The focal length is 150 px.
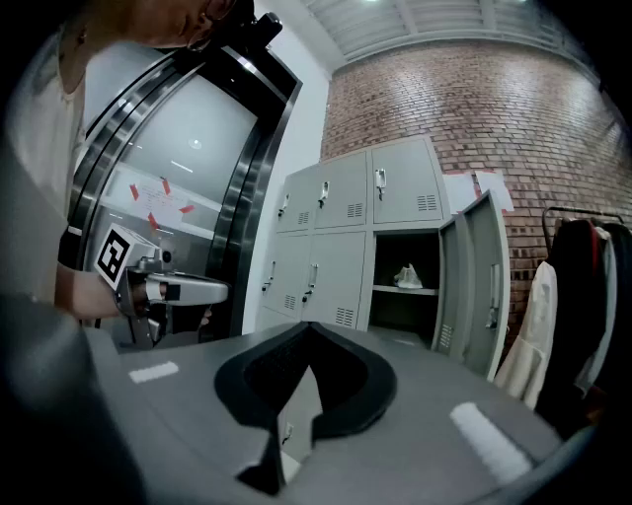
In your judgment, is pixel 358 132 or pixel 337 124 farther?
pixel 337 124

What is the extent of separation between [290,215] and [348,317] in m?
0.629

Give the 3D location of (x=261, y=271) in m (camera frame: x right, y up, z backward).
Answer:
(-0.334, -0.130, -0.872)

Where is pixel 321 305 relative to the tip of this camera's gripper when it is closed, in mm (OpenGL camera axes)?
(30, -185, -516)

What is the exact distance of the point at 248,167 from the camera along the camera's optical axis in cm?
99.9

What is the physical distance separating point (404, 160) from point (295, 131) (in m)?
1.078

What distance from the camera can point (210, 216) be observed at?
809 mm

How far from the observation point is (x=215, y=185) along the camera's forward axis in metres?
0.829

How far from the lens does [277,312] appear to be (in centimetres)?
74.8

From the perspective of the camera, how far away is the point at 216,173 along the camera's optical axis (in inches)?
32.53

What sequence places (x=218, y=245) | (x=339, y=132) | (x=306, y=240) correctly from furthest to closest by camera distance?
(x=339, y=132), (x=218, y=245), (x=306, y=240)

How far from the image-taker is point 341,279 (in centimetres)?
60.1

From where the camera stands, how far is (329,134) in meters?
1.470

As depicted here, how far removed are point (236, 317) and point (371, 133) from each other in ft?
5.983

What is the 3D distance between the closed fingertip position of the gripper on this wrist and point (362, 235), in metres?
0.539

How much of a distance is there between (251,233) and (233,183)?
43.3cm

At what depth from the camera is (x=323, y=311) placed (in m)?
0.611

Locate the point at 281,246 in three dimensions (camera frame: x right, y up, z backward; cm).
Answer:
(-19.7, 2.5, -84.4)

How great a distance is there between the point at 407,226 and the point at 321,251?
37.7 cm

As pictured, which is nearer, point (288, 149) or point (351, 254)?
point (351, 254)

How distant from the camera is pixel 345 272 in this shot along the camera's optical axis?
0.600 m

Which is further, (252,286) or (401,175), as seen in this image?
(252,286)

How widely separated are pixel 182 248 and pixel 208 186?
16.40 inches

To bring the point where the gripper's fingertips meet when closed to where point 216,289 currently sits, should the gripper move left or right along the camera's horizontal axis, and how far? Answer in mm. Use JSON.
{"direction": "left", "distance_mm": 113}

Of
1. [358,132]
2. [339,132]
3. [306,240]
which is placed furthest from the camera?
[339,132]

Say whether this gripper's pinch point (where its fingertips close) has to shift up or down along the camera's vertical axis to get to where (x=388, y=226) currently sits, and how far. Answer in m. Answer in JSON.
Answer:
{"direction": "up", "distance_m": 0.146}

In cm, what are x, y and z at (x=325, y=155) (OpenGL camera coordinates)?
(9.7, 100.0, -141.2)
